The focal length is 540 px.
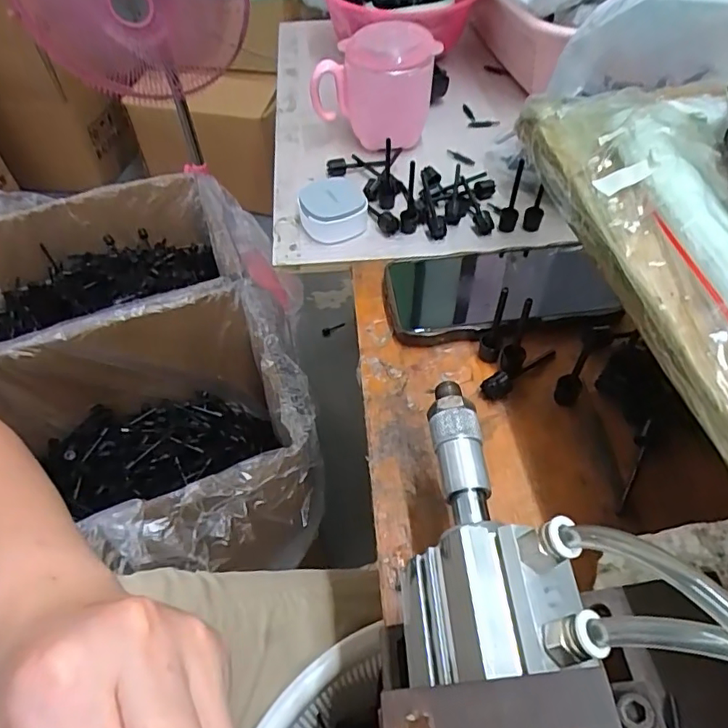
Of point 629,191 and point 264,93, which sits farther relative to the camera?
point 264,93

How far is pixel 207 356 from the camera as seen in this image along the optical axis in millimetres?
849

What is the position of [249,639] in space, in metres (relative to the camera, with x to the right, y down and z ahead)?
(-0.088, 0.212, 0.417)

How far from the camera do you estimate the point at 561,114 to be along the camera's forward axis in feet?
0.997

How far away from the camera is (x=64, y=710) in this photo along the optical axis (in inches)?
5.11

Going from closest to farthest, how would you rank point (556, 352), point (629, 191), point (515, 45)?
point (629, 191), point (556, 352), point (515, 45)

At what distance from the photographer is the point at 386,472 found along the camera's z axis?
324 millimetres

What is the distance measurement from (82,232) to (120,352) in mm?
322

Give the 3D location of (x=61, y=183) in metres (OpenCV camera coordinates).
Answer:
(-0.854, -0.512, 1.537)

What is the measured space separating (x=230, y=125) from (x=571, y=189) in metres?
1.308

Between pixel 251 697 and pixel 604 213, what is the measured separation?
1.315 ft

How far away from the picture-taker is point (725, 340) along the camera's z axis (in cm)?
19.4

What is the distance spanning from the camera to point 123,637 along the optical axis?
14.4 cm

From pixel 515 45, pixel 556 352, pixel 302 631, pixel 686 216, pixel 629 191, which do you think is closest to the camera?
pixel 686 216

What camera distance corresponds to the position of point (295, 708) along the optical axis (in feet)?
1.329

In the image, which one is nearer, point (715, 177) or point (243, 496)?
point (715, 177)

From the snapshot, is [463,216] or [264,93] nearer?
[463,216]

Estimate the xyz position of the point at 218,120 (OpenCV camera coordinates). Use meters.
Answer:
(-0.371, -0.622, 1.388)

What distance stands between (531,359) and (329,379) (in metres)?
0.997

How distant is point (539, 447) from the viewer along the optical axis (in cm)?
33.8

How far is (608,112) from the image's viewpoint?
11.49 inches

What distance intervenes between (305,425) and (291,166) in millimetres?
289

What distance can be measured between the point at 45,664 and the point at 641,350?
0.346 meters
